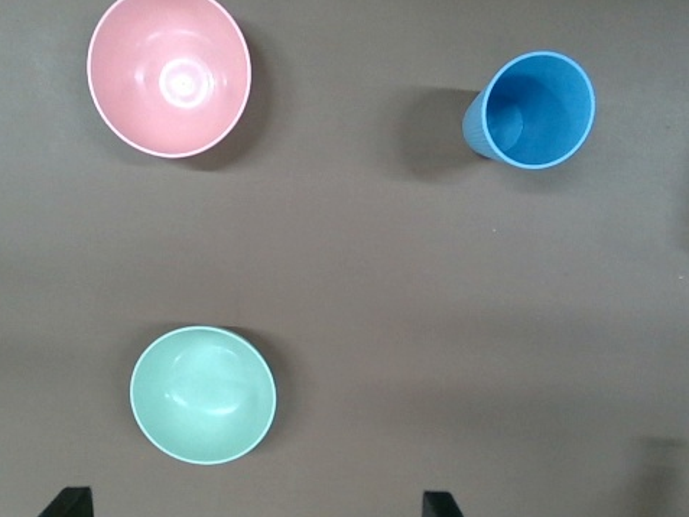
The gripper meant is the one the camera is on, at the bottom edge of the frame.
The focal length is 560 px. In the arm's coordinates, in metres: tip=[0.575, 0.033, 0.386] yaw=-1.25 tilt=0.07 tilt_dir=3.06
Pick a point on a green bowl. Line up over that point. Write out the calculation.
Green bowl: pixel (202, 396)
Going straight down, the gripper lands at: (295, 290)
Offset right in the image ~ -0.094 m
Offset up in the image ~ -0.108 m
Image right, in the arm's axes = (cos(yaw), sin(yaw)) = (cos(-1.25), sin(-1.25)) = (0.315, -0.949)
Image up, in the arm's axes = (-sin(yaw), cos(yaw)) = (0.949, 0.315)
Move = offset right * image right + offset up * image up = -0.094 * (0.315, -0.949) + (-0.108) * (0.949, 0.315) = (-0.132, 0.055) m
Goal = tip + move = (0.575, 0.033) + (-0.132, 0.055) = (0.443, 0.088) m
Length of the move = sqrt((-0.132)**2 + 0.055**2) = 0.143 m
Already lined up (within 0.02 m)? 0.143 >= 0.02, so no
